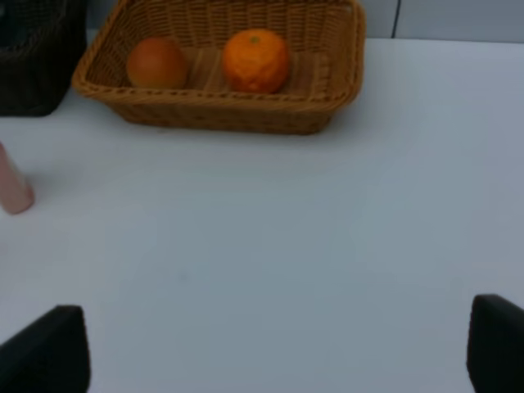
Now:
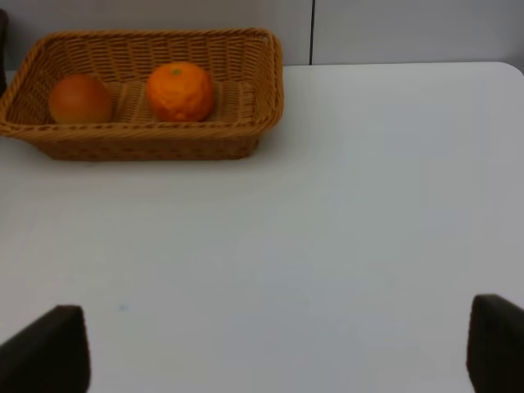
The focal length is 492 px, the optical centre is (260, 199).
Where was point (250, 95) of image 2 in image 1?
[327, 68]
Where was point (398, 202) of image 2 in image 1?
[478, 195]
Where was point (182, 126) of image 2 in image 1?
[256, 98]
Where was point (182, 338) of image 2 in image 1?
[239, 312]
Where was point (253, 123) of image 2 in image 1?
[328, 98]
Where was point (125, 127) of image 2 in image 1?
[199, 95]
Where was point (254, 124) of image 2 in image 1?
[329, 99]
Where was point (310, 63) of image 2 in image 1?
[394, 35]
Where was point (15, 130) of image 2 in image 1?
[93, 91]
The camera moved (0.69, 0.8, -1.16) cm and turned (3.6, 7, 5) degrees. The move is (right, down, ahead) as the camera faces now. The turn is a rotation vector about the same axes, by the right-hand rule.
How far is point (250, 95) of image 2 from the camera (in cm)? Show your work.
In image 1: (327, 68)
Lens distortion: small
Corrected for the turn = (327, 68) rotated by (-3.6, -7, -5) degrees = (256, 99)
Shift in x = 256 - 250 = 6 px, too small to triangulate
Depth ≈ 62.6 cm
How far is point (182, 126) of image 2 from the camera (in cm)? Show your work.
In image 1: (256, 98)
Lens distortion: small
Corrected for the turn = (256, 98) rotated by (-3.6, -7, -5) degrees = (188, 132)
Shift in x = 188 - 182 = 6 px, too small to triangulate
Depth ≈ 49.7 cm
